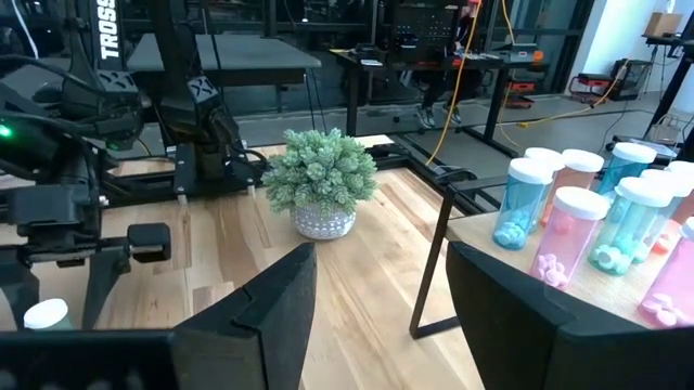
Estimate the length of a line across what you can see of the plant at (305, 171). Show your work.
True size ≈ 13.9 cm
Edges: (268, 171), (374, 171)
Apparent size = 374 − 268 = 106 px
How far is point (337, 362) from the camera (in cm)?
32.9
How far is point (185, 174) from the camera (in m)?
0.584
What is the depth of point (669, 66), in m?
4.201
